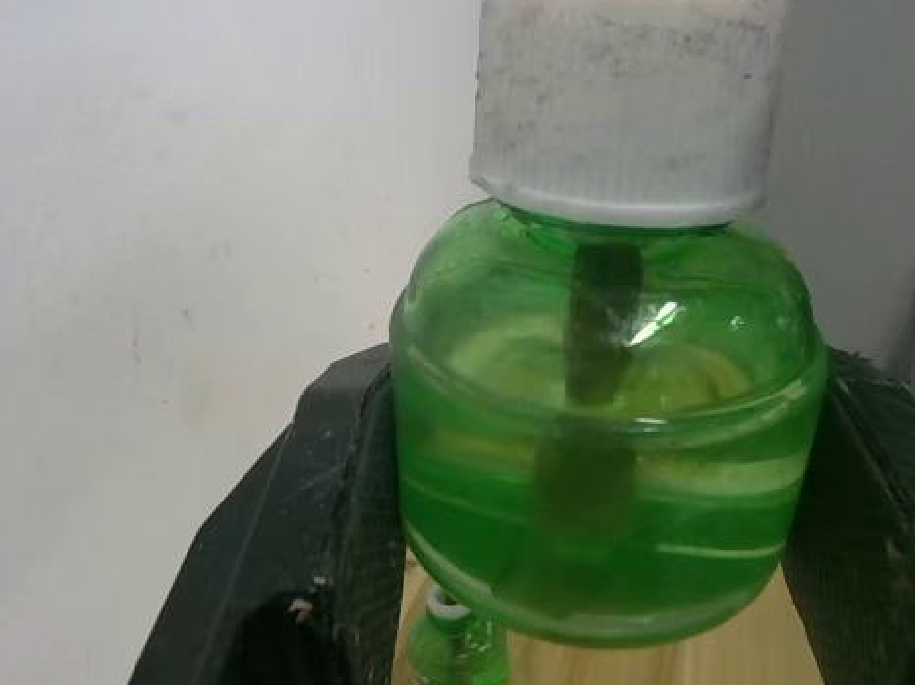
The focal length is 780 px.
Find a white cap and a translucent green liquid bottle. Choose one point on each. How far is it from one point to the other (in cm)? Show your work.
White cap: pixel (633, 24), depth ≈ 5.7 cm
Translucent green liquid bottle: pixel (611, 387), depth ≈ 6.4 cm
Difference in the image plane ≈ 2.7 cm
Depth difference = 6.4 - 5.7 = 0.7 cm
Total distance = √(difference in the image plane² + depth difference²) = √(2.7² + 0.7²) = 2.8 cm
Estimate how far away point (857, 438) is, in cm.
7.0
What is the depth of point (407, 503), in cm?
7.6
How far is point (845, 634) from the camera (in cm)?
7.1
